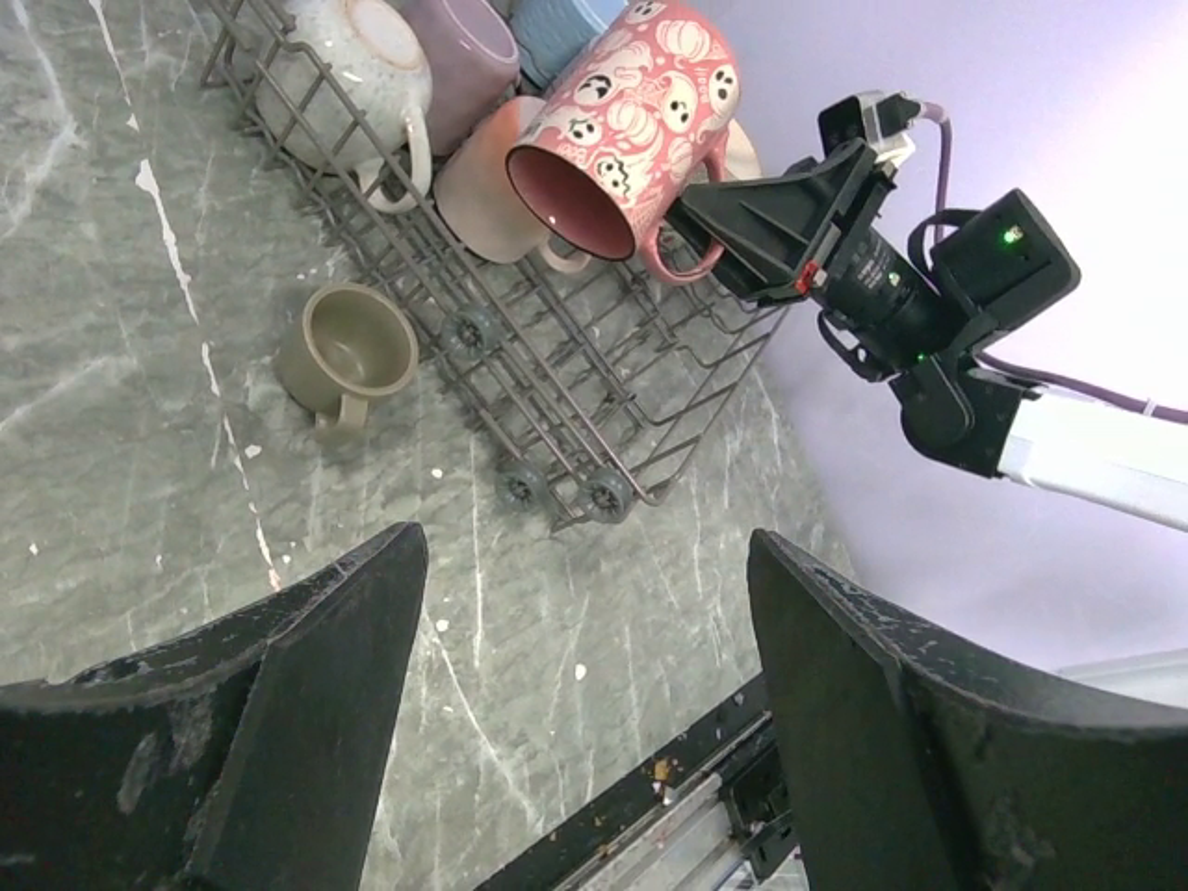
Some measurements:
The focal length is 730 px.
Would cropping away the left half of this picture keep the cup in view?
=> No
In the horizontal range covered by the cup and the pink mug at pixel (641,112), is the pink mug at the right or left end?
=> Right
If this image loads line by line from the bottom up, which of the pink mug or the cup appears on screen first?
=> The cup
